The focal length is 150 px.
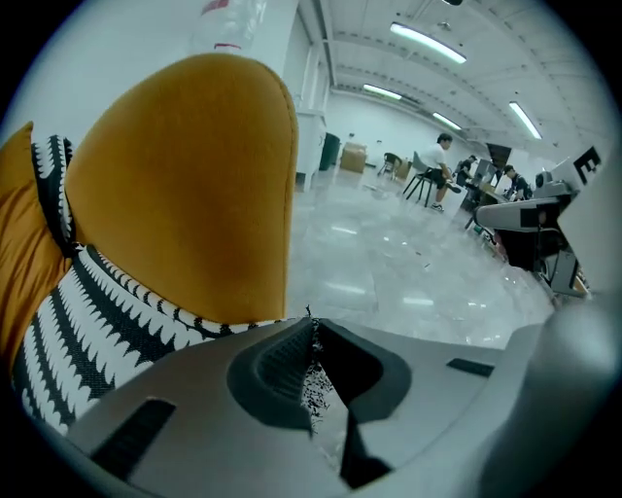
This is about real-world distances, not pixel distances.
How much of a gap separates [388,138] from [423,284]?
19.180 feet

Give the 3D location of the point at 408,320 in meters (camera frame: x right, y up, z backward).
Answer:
(0.423, -0.327, -0.543)

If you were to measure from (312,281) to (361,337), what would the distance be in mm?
575

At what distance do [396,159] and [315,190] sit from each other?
3.18 meters

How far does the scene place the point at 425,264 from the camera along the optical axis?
873mm

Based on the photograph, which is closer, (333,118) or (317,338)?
(317,338)

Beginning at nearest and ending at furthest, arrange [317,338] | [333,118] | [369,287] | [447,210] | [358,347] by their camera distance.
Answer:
[358,347] < [317,338] < [369,287] < [447,210] < [333,118]

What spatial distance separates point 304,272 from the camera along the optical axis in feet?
2.18

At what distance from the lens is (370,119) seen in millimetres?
3999

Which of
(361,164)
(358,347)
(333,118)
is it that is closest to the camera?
(358,347)

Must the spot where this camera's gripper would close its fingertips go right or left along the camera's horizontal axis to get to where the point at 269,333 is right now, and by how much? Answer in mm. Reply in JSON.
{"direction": "left", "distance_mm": 33}

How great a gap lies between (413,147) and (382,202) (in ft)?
15.94

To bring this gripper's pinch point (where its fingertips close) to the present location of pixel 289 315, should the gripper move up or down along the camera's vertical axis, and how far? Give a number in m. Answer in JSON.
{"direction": "down", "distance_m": 0.198}

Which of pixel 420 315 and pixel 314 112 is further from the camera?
pixel 314 112

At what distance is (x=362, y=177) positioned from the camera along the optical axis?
2809 mm

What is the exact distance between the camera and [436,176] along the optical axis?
1.78 metres

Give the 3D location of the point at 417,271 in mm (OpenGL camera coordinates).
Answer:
(654, -157, -801)

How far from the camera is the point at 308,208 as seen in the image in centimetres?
117.6

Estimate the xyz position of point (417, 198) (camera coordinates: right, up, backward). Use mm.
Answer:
(2062, 951, -2471)

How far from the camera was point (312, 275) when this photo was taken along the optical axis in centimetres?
66.1

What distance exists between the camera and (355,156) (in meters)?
3.09

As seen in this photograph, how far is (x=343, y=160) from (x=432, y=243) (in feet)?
9.70

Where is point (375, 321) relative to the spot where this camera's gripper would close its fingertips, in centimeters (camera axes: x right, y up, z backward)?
(24.5, -24.9, -42.1)

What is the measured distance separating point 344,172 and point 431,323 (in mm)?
2986

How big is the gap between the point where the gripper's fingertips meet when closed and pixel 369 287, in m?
0.63

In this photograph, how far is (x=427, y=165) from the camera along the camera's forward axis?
5.734 feet

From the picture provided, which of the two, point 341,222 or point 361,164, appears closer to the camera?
point 341,222
